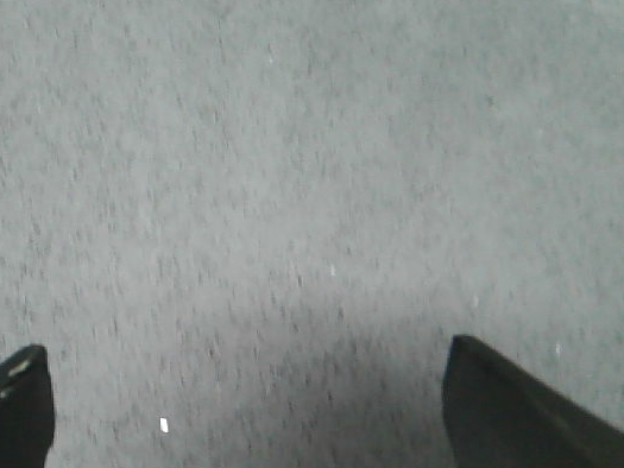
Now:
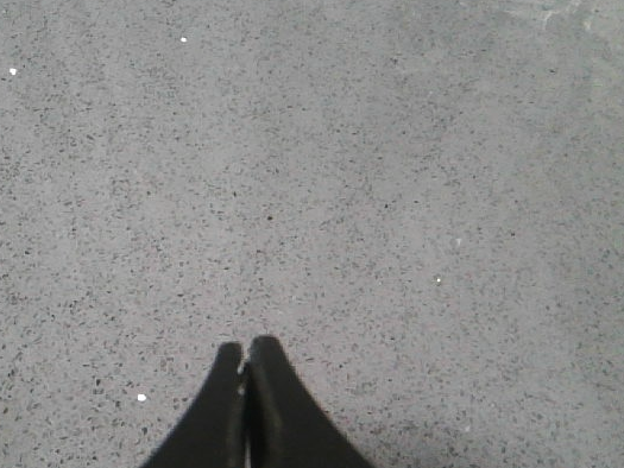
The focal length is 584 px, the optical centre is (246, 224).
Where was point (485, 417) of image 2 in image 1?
out of view
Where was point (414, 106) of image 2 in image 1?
[512, 165]
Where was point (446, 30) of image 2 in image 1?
[552, 57]
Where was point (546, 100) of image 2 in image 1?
out of view
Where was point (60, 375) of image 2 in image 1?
out of view
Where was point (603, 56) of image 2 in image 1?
out of view
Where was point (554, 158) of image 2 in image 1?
out of view
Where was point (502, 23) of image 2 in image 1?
[618, 48]
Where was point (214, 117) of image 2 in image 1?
[276, 177]
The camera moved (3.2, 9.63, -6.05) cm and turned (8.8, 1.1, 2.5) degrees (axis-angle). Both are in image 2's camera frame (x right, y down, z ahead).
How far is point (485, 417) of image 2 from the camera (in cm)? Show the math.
Match in image 1: out of view, so can't triangulate
Depth by eye ~ 29.5 cm
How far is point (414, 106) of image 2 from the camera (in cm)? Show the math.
Match in image 1: (512, 165)
Lens distortion: small
With the camera's turn undone = (512, 165) rotated by (-8.8, -1.1, -2.5) degrees = (496, 244)
Parallax in y = 244 - 106 = 138 px
Pixels from centre = 244 - 224 = 20 px
Depth = (focal length * move down - pixels from centre * move ahead) / parallax = (584 * 9.63 - 20 * (-6.05)) / 138 = (5623.92 - (-121)) / 138 = 5744.92 / 138 = 41.6 cm
